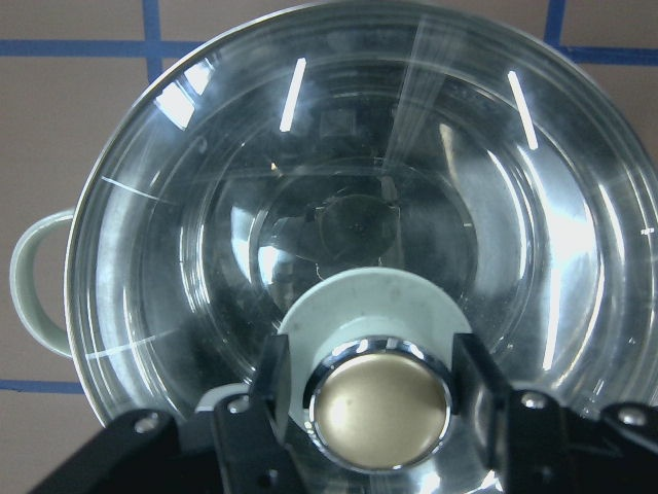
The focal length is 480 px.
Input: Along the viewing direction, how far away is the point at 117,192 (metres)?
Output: ~0.185 m
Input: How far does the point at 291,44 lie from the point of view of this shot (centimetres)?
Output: ~17.6 cm
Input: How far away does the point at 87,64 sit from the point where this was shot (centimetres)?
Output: ~29.8 cm
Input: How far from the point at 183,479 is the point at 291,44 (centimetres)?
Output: ~14.5 cm
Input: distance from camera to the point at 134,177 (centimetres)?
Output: ~18.5 cm
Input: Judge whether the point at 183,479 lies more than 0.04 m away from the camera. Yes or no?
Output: yes
